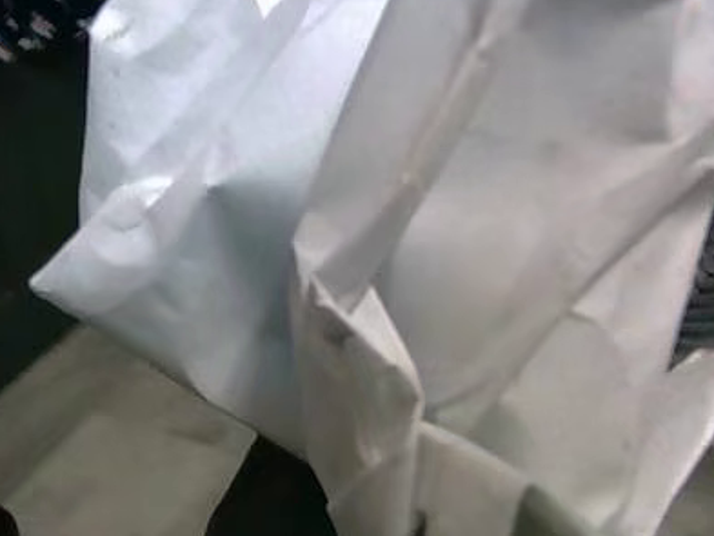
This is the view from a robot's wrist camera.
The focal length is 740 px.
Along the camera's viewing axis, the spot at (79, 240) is 3.1 inches out.
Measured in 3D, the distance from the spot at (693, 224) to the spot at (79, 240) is 2.5 inches.
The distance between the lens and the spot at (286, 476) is 2.7 inches.
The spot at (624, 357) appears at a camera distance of 2.8 inches.
